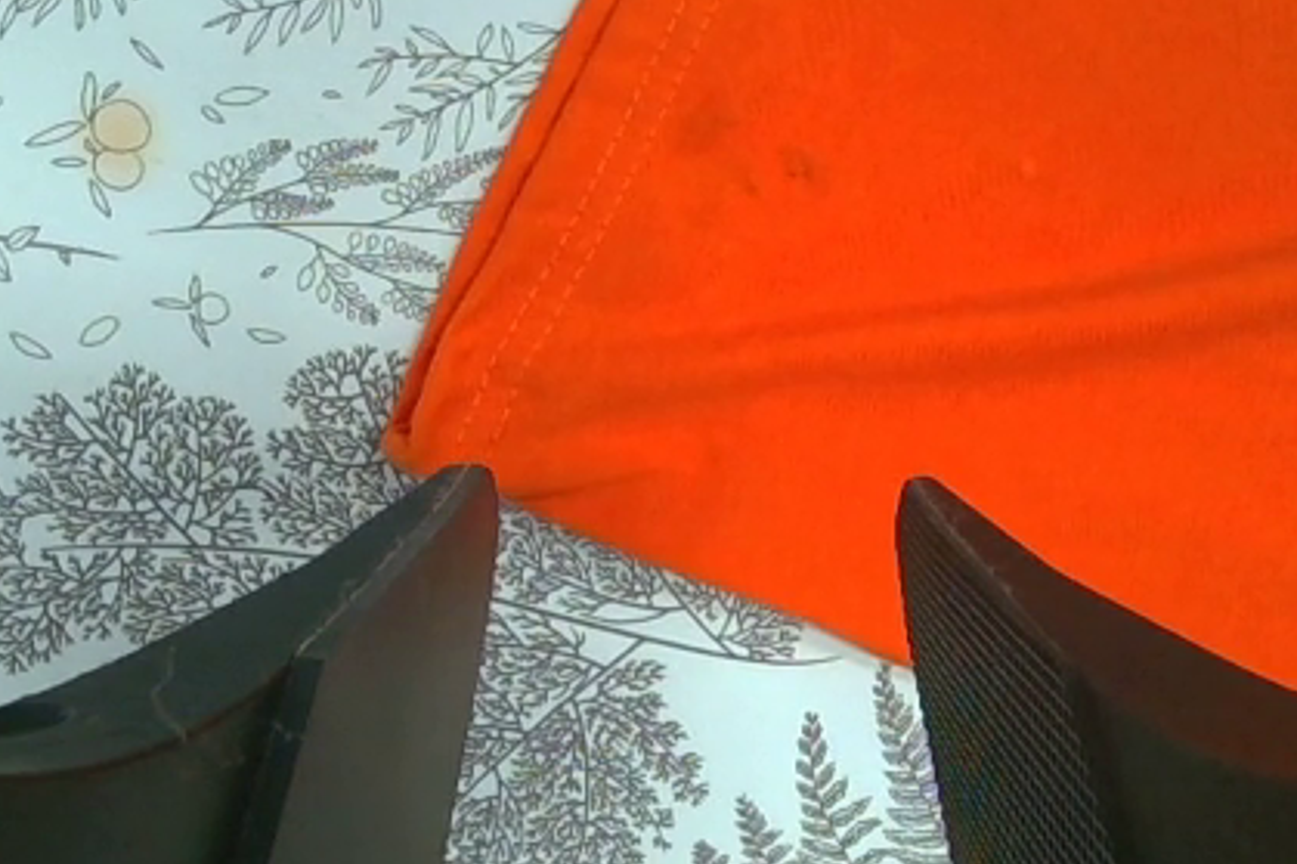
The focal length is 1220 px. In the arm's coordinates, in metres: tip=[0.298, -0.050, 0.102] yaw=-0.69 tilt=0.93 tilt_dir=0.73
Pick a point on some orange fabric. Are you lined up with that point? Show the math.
Orange fabric: at (1125, 97)
Spot straight below the gripper: (603, 465)
Error right in the image ≈ 0.107 m
Error up in the image ≈ 0.076 m
Image right, in the arm's axes = (cos(yaw), sin(yaw)) = (cos(-0.69), sin(-0.69)) = (0.771, -0.637)
Image up, in the arm's axes = (-sin(yaw), cos(yaw)) = (0.637, 0.771)
Move = error right × image right + error up × image up = 0.107 × (0.771, -0.637) + 0.076 × (0.637, 0.771) = (0.131, -0.010) m
New position = tip + move = (0.298, -0.050) + (0.131, -0.010) = (0.429, -0.060) m
Length of the move = √(0.131² + (-0.010)²) = 0.131 m
Lined up (within 0.02 m)? 0.131 ≥ 0.02, so no
